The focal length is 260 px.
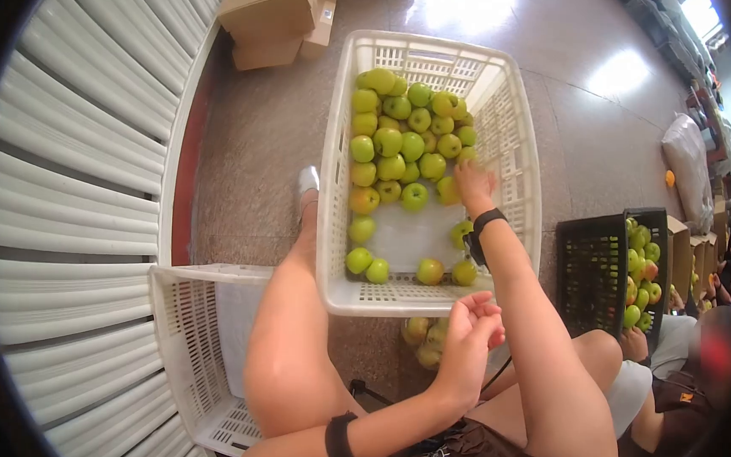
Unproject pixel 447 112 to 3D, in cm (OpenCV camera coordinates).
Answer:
(19.3, -27.3, 54.9)

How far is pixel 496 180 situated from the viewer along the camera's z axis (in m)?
0.52

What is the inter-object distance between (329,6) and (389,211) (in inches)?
30.27

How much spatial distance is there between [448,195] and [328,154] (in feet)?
1.09

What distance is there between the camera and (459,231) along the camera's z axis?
625 millimetres

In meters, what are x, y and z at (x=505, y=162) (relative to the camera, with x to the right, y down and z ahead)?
(0.306, -0.140, 0.496)

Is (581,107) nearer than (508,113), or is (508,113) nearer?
(508,113)

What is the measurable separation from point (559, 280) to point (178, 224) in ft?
3.93

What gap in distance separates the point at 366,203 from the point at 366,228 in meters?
0.07

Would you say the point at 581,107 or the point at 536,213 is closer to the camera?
the point at 536,213

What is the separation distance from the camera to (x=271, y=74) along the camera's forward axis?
69.1 cm

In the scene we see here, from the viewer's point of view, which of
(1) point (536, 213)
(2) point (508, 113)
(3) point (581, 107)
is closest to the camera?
(1) point (536, 213)

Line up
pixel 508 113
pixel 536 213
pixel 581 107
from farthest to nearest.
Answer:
pixel 581 107, pixel 508 113, pixel 536 213

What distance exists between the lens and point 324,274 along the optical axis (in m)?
0.38

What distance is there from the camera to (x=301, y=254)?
1.440 ft

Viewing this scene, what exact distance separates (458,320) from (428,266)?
1.209 feet

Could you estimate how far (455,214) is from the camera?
2.150 feet

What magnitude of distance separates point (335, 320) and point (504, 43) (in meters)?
1.14

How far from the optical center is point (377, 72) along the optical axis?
0.47 m

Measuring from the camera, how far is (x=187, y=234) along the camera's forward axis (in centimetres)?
64.7

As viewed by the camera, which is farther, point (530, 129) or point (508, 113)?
point (508, 113)

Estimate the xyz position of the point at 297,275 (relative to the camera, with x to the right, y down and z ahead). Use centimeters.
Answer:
(-9.9, 6.9, 36.7)

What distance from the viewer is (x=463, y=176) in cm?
53.3
